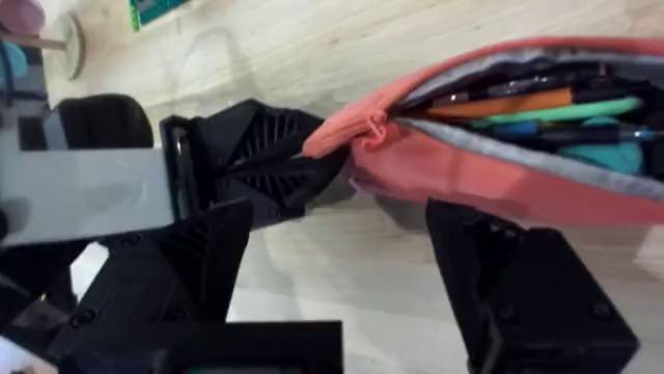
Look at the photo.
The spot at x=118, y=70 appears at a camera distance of 541 mm.
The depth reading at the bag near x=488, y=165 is 191 mm.
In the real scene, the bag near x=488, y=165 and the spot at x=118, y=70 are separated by 542 mm, point to point.
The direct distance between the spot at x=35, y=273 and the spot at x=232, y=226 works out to 173 mm.
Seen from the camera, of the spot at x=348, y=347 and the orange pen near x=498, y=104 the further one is the spot at x=348, y=347.
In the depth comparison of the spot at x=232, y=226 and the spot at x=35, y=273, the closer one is the spot at x=232, y=226.
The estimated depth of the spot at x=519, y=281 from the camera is 119 mm.
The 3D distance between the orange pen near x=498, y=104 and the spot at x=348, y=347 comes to 259 mm.
